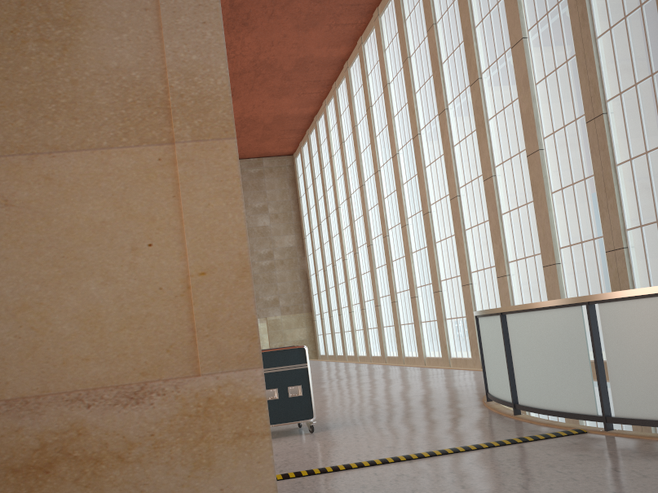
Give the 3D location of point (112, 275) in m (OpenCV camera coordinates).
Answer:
(-1.87, 0.25, 6.16)

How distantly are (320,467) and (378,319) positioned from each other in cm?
3232

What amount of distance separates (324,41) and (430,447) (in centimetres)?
3309

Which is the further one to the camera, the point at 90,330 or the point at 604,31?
the point at 604,31

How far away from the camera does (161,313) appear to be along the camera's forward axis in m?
6.19

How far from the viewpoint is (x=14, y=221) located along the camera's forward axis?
6.06 meters

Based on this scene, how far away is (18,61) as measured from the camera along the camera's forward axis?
20.5ft

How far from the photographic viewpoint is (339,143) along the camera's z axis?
4629cm

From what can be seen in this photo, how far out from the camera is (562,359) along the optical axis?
1004cm

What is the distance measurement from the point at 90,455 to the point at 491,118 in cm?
2196

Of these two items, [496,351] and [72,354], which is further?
[496,351]

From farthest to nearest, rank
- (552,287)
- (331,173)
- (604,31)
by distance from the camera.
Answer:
(331,173)
(552,287)
(604,31)

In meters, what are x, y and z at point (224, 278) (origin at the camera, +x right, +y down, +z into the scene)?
(-0.92, 0.28, 6.32)

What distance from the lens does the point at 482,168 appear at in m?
26.3

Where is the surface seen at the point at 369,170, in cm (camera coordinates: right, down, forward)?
(226, -421, 4072)

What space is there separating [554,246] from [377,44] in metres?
18.6

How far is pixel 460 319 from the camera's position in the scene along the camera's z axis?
29.9m

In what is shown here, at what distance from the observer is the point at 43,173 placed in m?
6.17

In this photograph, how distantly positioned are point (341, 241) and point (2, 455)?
4282 centimetres

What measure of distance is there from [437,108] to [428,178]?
3.37 metres

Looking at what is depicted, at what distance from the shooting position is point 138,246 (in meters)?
6.23

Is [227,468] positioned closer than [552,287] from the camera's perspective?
Yes

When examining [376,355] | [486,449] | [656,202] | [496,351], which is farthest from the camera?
[376,355]
